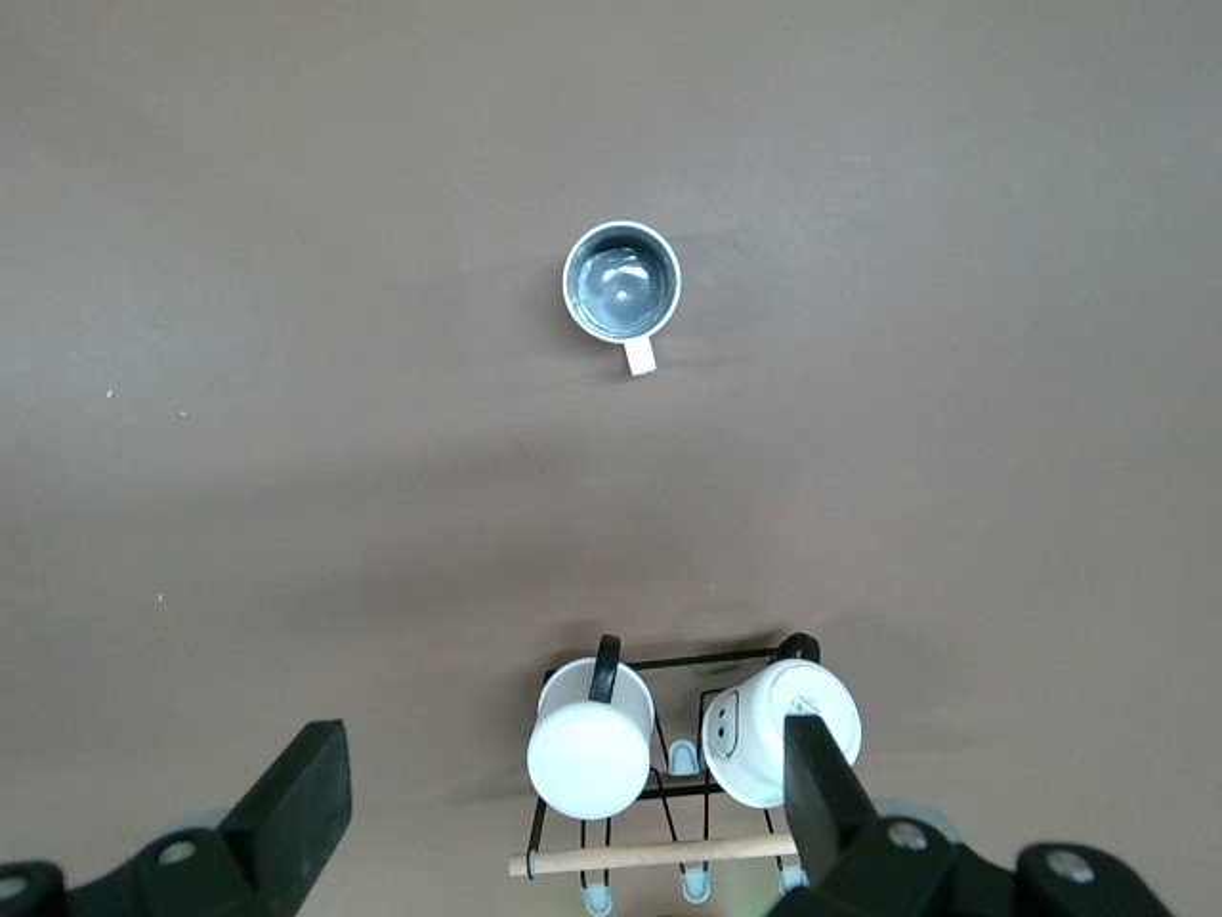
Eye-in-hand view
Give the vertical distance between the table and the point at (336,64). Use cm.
0.0 centimeters
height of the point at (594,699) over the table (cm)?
12.3 centimeters
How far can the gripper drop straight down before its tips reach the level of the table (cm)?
45.7 centimeters
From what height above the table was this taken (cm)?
60.7 centimeters
